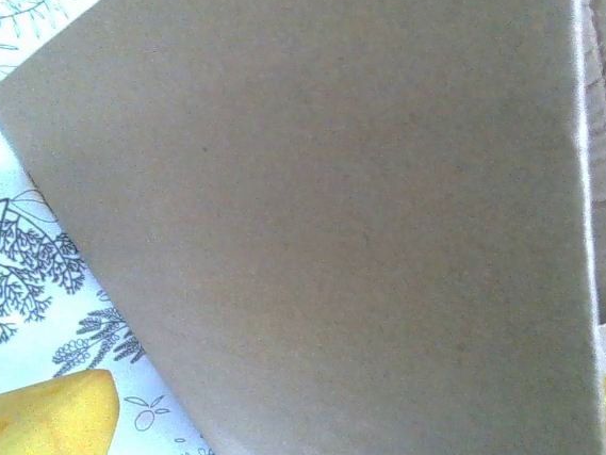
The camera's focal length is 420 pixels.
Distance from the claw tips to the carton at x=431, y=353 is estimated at 3.7 cm.
